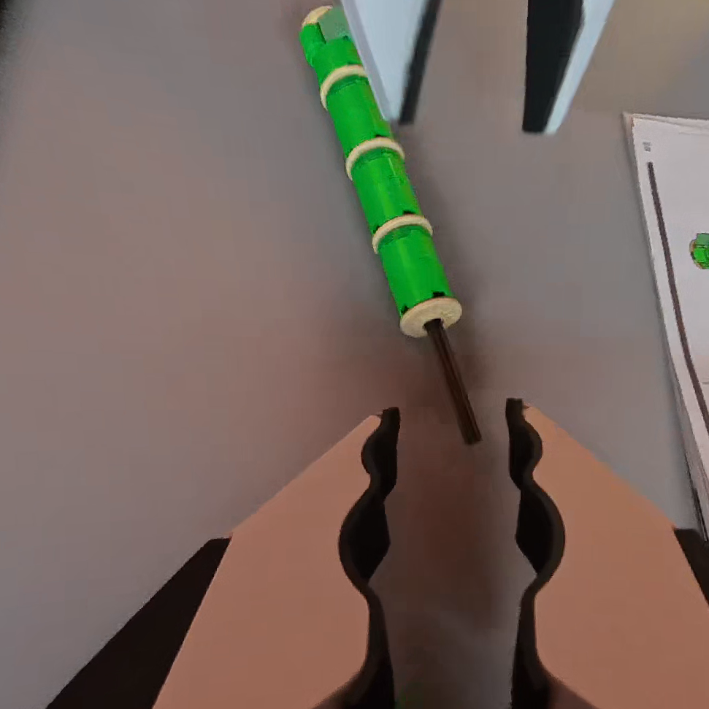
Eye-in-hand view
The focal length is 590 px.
Comparing the spot at pixel (17,423) and the spot at pixel (655,643), the smaller distance from the camera belongs to the spot at pixel (655,643).
distance from the spot at pixel (655,643) to the spot at pixel (98,594) is roughly 12.7 centimetres
The spot at pixel (281,537) lies at roughly 9.3 centimetres from the camera.
The distance from the camera to the spot at pixel (546,685) is 6.1 centimetres.
